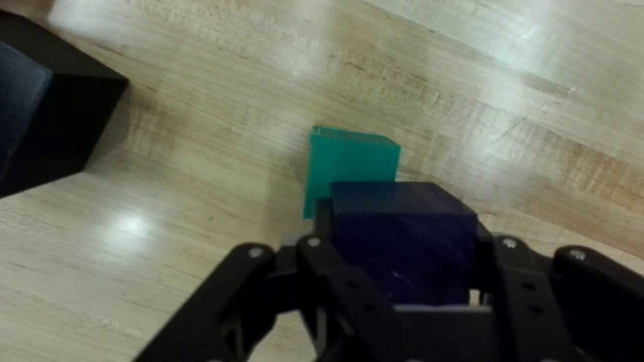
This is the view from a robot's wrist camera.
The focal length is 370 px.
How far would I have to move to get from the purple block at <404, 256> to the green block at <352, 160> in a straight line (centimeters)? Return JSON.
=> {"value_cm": 6.1}
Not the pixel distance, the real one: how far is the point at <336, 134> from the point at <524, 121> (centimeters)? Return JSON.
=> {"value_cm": 12.1}
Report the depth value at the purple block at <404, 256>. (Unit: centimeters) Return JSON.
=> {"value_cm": 13.1}
